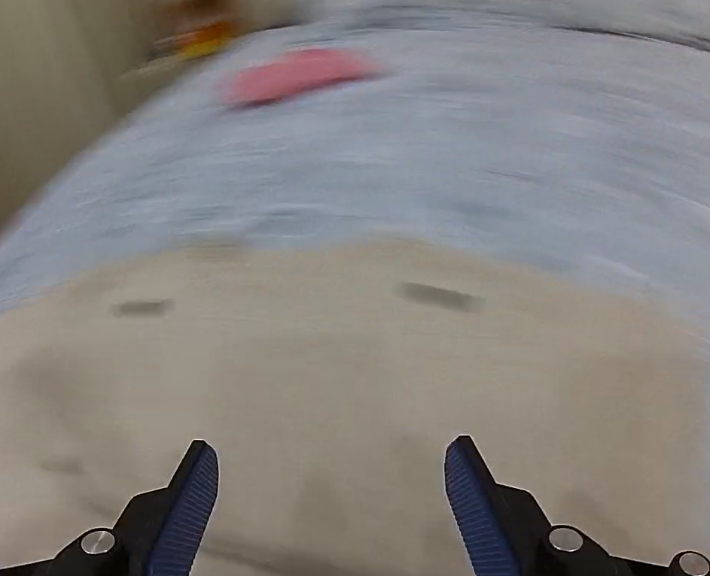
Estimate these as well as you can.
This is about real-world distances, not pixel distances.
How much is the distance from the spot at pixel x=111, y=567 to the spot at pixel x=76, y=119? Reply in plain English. About 165.2 centimeters, straight-line.
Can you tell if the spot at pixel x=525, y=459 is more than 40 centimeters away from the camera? No.
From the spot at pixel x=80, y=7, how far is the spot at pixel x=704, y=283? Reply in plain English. It's about 185.0 centimeters.
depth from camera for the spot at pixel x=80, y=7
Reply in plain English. 123.5 centimeters from the camera.
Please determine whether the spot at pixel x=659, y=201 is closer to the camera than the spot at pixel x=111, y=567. No.
